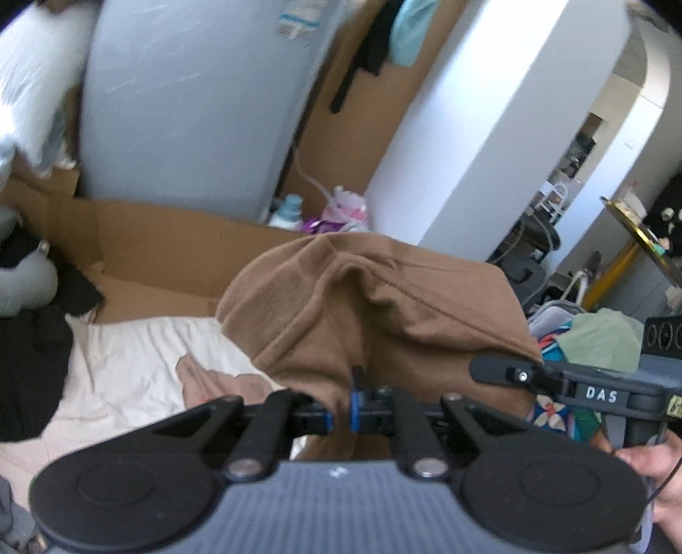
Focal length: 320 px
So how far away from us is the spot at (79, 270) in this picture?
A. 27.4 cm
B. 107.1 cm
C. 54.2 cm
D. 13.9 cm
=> C
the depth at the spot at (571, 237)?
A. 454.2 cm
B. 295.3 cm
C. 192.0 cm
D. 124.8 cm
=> C
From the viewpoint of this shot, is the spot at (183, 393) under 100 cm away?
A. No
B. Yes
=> B
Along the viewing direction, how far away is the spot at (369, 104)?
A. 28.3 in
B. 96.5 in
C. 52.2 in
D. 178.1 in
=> A
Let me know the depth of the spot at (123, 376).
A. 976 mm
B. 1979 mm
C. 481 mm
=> C
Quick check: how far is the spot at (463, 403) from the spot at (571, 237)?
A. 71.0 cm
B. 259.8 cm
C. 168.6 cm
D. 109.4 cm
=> B
